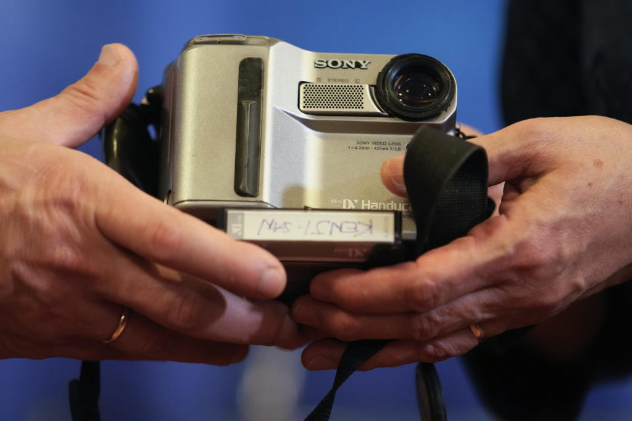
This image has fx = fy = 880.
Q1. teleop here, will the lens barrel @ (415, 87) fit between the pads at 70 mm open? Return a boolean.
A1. True

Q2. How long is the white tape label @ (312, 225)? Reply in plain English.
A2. Approximately 66 mm.

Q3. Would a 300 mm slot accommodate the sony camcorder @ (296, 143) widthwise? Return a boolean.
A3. True

